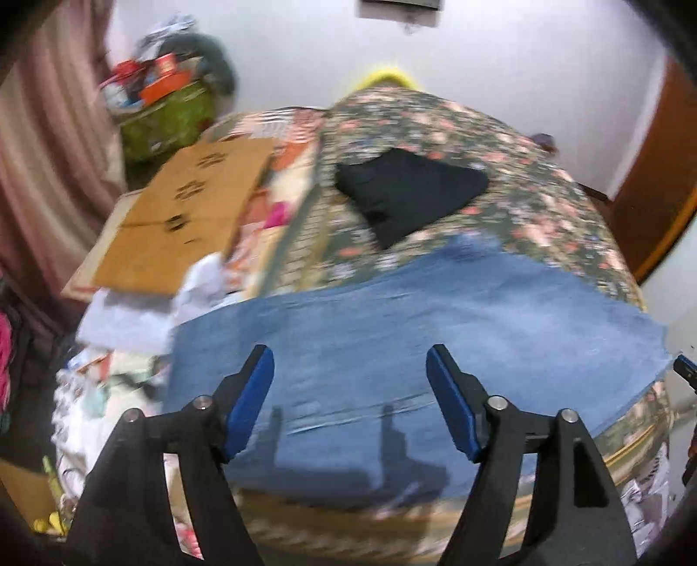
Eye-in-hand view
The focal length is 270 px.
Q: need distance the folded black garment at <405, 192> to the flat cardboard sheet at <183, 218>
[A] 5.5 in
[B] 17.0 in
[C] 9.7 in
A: B
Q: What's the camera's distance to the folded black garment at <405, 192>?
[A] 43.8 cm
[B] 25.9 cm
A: A
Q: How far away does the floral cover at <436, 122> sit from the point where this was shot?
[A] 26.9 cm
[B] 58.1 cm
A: B
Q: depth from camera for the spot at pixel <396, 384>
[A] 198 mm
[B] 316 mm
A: A
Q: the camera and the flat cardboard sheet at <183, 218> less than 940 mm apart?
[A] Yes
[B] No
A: A
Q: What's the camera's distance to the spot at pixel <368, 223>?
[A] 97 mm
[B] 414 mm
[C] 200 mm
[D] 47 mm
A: B
